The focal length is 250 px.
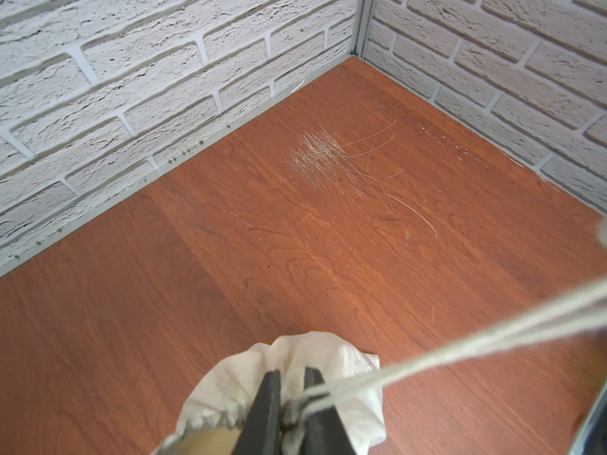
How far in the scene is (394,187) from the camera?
495 mm

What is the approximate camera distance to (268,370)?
0.101 metres

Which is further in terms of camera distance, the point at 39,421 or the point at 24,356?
the point at 24,356

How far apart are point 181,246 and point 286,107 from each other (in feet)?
1.203

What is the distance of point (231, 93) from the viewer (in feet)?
1.790

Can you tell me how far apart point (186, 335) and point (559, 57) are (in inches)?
28.95

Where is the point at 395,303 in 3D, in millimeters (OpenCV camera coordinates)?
(141, 111, 399)

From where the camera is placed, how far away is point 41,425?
0.315m

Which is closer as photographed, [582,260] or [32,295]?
[32,295]

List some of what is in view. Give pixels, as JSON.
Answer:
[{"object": "soil bag", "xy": [334, 355]}]

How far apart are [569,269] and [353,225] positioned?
0.354m

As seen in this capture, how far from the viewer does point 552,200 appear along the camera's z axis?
0.490 m

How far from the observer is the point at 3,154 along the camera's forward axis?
0.345m

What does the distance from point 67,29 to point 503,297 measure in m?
0.704

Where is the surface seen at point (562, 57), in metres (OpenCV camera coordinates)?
(0.429, -0.264, 0.450)

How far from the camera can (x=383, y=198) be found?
0.484 metres

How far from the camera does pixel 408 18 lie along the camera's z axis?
58.5cm

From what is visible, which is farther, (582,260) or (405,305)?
(582,260)
